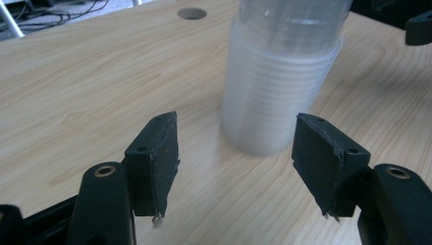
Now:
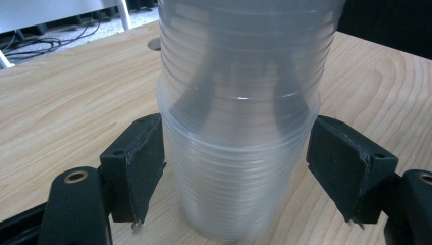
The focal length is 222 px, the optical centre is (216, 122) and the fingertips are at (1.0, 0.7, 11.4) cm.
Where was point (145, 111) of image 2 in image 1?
[185, 66]
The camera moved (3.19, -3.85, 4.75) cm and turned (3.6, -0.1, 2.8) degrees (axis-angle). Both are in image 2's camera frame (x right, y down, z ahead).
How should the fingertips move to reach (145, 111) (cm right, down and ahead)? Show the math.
In image 1: (185, 66)
Lens distortion: small
Without the rotation = (185, 66) rotated by (-3.6, 0.1, -2.8) degrees = (183, 82)
Parallax in x = 183 − 145 = 38 px
Pixels from centre = 183 − 216 = -33 px
Depth = (focal length × move right − pixels from centre × move ahead) ÷ parallax = (222 × 3.19 − (-33) × 4.75) ÷ 38 = (708.18 − (-156.75)) ÷ 38 = 864.93 ÷ 38 = 22.8 cm
Right of the camera = (x − centre x) × depth ÷ focal length = (145 − 216) × 22.8 ÷ 222 = -7.3 cm
Down from the camera = (y − centre y) × depth ÷ focal length = (111 − 122) × 22.8 ÷ 222 = -1.1 cm
From the fingertips = (right, down, depth) − fingertips = (-7.3, -1.1, 22.8) − (1.0, 0.7, 11.4) = (-8.3, -1.8, 11.4) cm
If I closed now, would that point be between the fingertips? no
